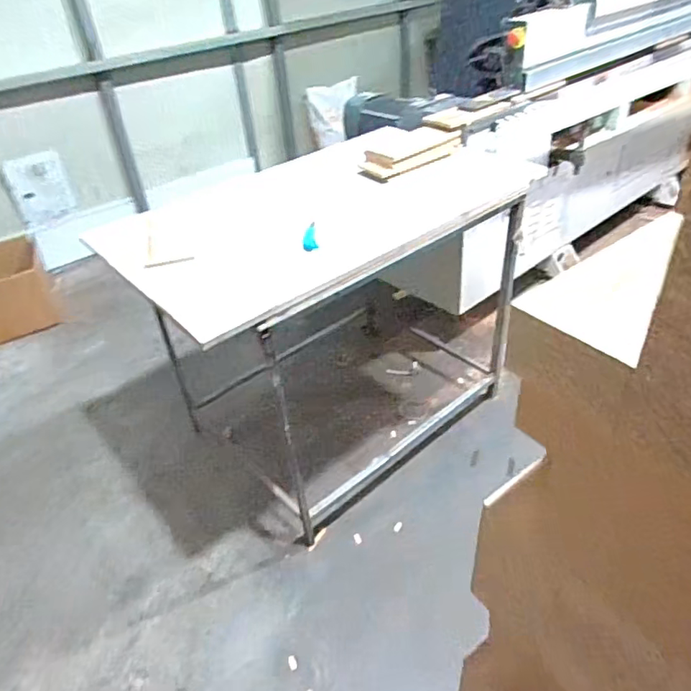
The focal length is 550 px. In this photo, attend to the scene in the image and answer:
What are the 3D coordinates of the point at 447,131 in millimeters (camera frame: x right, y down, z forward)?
(365, -770, 1975)

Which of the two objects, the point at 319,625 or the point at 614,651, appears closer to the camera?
the point at 614,651

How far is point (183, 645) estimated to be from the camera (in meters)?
1.583

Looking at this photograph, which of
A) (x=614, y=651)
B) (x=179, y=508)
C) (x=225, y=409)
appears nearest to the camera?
(x=614, y=651)

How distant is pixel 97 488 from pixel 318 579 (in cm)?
88.5

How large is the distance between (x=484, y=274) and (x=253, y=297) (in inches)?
54.08

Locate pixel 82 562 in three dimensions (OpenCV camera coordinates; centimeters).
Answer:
(-87.4, 72.4, 183.3)

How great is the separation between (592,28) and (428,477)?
6.810 ft

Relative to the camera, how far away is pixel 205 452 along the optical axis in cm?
206.4

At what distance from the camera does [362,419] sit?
8.029 ft

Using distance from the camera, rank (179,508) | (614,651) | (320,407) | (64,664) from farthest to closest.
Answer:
(320,407) > (179,508) > (64,664) > (614,651)

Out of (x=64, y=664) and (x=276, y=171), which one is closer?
(x=64, y=664)

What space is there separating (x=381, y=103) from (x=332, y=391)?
4.367ft

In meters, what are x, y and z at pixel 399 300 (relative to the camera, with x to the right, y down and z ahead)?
(0.283, -0.235, 2.876)

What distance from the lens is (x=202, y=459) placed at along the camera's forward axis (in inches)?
80.60

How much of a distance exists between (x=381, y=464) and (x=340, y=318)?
857 mm

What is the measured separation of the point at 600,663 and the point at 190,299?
1.019 meters

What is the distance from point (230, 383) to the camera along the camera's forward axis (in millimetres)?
2277

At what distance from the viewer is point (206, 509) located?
6.359ft

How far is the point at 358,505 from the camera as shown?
74.03 inches

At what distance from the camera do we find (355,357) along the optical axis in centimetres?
261.7

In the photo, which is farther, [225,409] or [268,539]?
[225,409]

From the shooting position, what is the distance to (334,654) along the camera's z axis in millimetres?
1578
